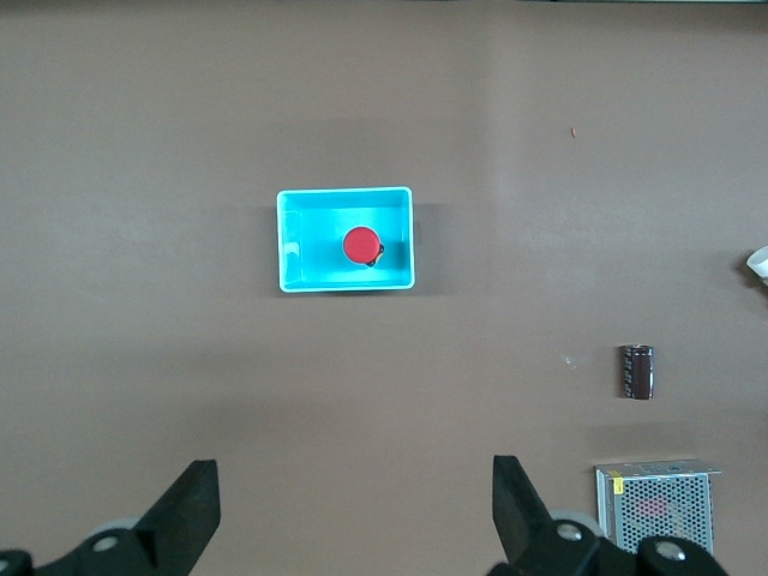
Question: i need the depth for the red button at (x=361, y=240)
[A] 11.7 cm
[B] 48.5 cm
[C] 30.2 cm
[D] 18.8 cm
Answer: [B] 48.5 cm

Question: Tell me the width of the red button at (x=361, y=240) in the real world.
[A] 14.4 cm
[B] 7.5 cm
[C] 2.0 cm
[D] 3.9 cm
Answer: [D] 3.9 cm

